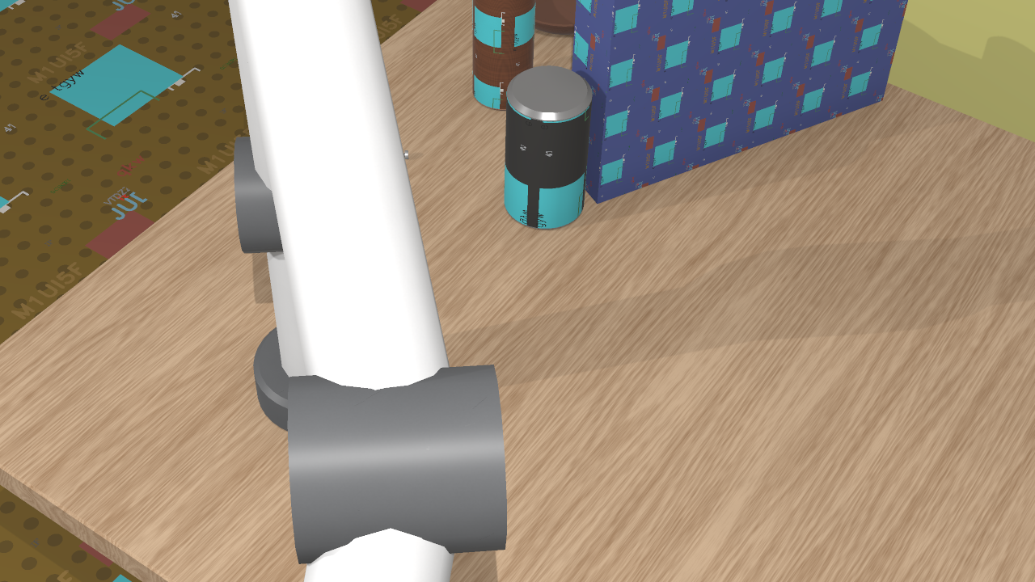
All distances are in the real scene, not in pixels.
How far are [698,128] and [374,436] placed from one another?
73.8 cm

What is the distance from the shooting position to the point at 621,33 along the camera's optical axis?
3.696 feet

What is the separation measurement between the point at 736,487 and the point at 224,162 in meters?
1.462

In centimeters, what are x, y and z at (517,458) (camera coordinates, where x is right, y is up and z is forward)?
(0.0, -11.8, 106.3)

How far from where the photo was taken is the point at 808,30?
123.3cm

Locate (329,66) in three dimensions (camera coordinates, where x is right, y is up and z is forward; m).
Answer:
(-0.076, 0.091, 0.611)

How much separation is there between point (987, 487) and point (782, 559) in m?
0.165

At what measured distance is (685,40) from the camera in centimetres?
116.7

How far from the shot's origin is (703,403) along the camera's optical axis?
1102mm

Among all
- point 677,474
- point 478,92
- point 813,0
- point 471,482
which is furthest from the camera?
point 478,92

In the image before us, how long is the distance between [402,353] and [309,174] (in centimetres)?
8.3

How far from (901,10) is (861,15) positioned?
0.046 metres

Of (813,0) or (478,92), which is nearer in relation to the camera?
(813,0)

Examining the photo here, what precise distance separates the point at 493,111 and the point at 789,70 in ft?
0.851

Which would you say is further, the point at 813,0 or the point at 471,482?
the point at 813,0

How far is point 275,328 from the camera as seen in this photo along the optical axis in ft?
3.602

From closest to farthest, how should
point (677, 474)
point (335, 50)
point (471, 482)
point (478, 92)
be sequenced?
point (471, 482) < point (335, 50) < point (677, 474) < point (478, 92)

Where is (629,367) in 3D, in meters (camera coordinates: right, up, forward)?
(0.084, -0.057, 1.124)

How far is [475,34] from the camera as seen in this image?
1.284 meters

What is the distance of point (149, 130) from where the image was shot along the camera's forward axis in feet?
7.820

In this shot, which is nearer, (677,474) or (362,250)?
(362,250)

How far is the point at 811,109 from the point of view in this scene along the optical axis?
4.285 ft

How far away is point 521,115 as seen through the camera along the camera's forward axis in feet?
3.755
